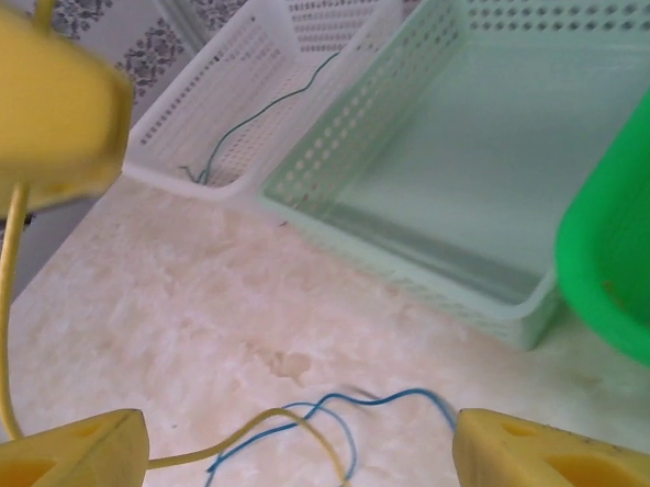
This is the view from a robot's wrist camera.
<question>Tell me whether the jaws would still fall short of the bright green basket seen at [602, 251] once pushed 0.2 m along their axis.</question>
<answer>No.</answer>
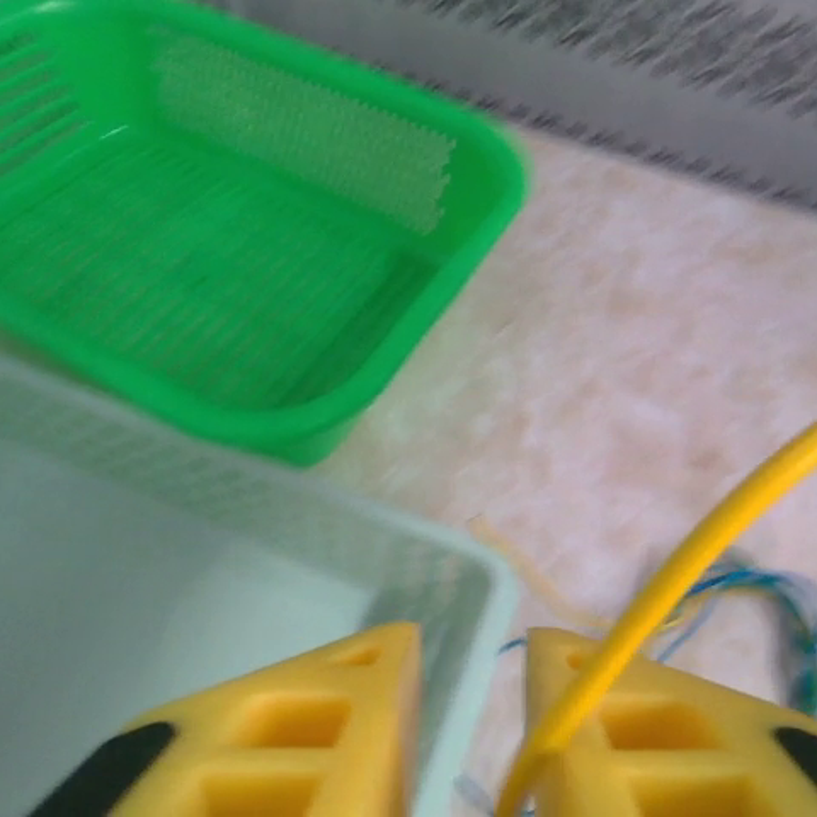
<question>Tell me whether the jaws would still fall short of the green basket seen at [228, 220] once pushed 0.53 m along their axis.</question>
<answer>No.</answer>
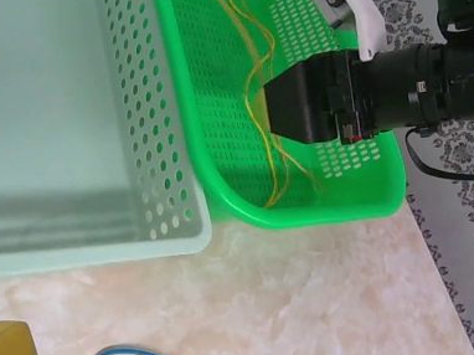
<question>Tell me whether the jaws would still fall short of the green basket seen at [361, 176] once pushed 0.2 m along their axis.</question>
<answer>Yes.</answer>
